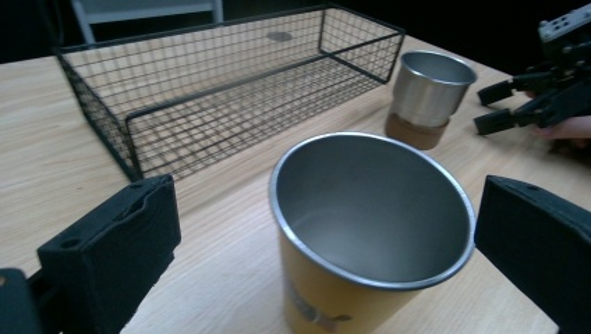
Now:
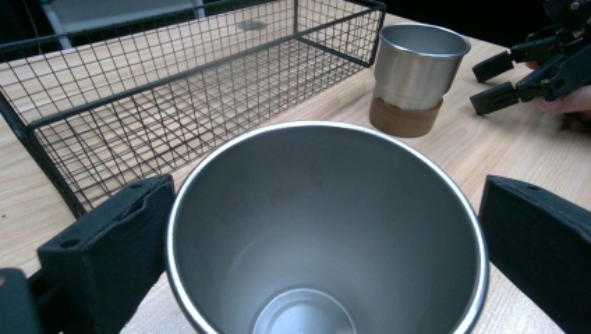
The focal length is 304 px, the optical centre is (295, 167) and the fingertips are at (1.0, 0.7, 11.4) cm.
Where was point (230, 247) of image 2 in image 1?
[289, 219]
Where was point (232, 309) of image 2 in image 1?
[287, 264]
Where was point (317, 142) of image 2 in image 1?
[355, 148]
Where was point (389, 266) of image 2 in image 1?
[405, 243]
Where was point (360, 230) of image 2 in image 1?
[384, 215]
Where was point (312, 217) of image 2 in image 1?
[347, 203]
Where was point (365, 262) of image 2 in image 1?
[386, 240]
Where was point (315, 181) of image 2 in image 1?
[352, 177]
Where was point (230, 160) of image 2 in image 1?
[297, 158]
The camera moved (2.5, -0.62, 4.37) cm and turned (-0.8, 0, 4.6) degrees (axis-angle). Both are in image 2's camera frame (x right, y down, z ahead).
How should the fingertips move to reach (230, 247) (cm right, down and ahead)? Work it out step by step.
Same point in image 1: (289, 219)
Lens distortion: small
Without the rotation = (289, 219) rotated by (0.8, 0, -4.6) degrees = (293, 215)
Shift in x = 293 − 230 = 63 px
Pixels from centre = 293 − 295 = -2 px
Depth = (focal length × move right − pixels from centre × move ahead) ÷ shift = (304 × 2.5 − (-2) × 4.37) ÷ 63 = (760 − (-8.74)) ÷ 63 = 768.74 ÷ 63 = 12.2 cm
Right of the camera = (x − centre x) × depth ÷ focal length = (230 − 295) × 12.2 ÷ 304 = -2.6 cm
Down from the camera = (y − centre y) × depth ÷ focal length = (247 − 167) × 12.2 ÷ 304 = 3.2 cm
Offset = (right, down, depth) − fingertips = (-2.6, 3.2, 12.2) − (1.0, 0.7, 11.4) = (-3.6, 2.5, 0.8) cm
Is that point where the fingertips would close? no
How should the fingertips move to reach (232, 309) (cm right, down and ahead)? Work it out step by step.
Same point in image 1: (287, 264)
Lens distortion: small
Without the rotation = (287, 264) rotated by (0.8, 0, -4.6) degrees = (295, 260)
Shift in x = 295 − 232 = 63 px
Pixels from centre = 295 − 295 = 0 px
Depth = (focal length × move right − pixels from centre × move ahead) ÷ shift = (304 × 2.5 − 0 × 4.37) ÷ 63 = (760 − 0) ÷ 63 = 760 ÷ 63 = 12.1 cm
Right of the camera = (x − centre x) × depth ÷ focal length = (232 − 295) × 12.1 ÷ 304 = -2.5 cm
Down from the camera = (y − centre y) × depth ÷ focal length = (309 − 167) × 12.1 ÷ 304 = 5.7 cm
Offset = (right, down, depth) − fingertips = (-2.5, 5.7, 12.1) − (1.0, 0.7, 11.4) = (-3.5, 5.0, 0.7) cm
Is that point where the fingertips would close? no
